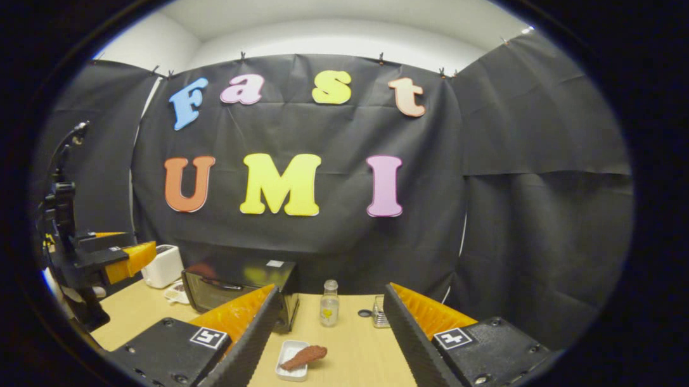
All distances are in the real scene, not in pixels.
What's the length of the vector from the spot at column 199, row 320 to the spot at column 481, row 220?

Close to 1.019 m.

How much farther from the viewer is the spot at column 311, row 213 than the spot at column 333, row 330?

It's 0.367 m farther away.

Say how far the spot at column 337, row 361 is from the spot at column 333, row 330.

Somewhere around 0.152 m.

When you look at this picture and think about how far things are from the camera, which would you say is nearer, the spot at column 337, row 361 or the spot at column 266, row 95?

The spot at column 337, row 361 is closer to the camera.

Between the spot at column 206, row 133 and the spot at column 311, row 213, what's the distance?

Approximately 0.697 m.

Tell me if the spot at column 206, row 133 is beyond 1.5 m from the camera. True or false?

False.

